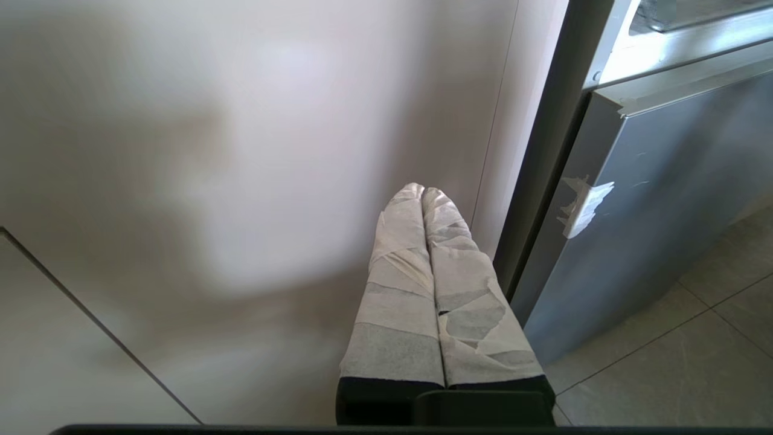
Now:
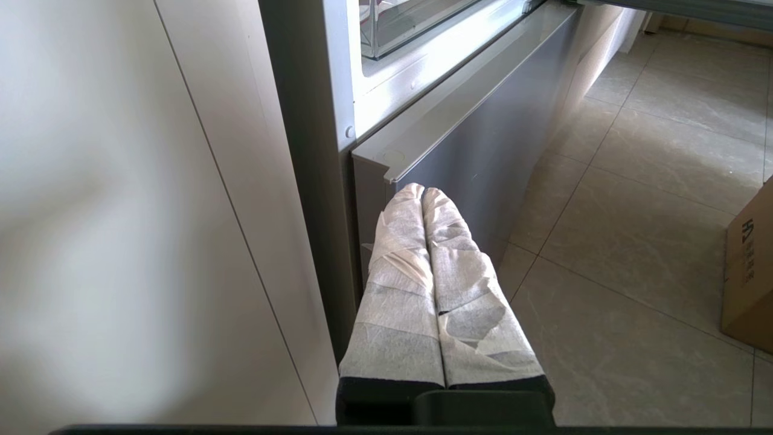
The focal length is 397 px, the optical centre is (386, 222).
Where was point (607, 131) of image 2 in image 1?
hidden
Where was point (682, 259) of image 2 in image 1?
out of view
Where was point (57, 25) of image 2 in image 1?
out of view
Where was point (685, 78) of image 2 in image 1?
out of view
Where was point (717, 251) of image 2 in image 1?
out of view
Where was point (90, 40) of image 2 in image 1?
out of view
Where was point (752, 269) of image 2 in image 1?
out of view
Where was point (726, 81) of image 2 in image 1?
out of view
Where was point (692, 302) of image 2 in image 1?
out of view
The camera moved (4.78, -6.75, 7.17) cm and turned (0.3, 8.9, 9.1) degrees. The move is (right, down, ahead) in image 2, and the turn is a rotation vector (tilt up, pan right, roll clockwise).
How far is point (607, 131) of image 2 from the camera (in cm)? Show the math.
Same point in image 1: hidden, so can't triangulate
Estimated depth: about 173.0 cm
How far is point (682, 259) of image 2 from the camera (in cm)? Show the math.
Same point in image 1: out of view, so can't triangulate
Estimated depth: about 123.7 cm
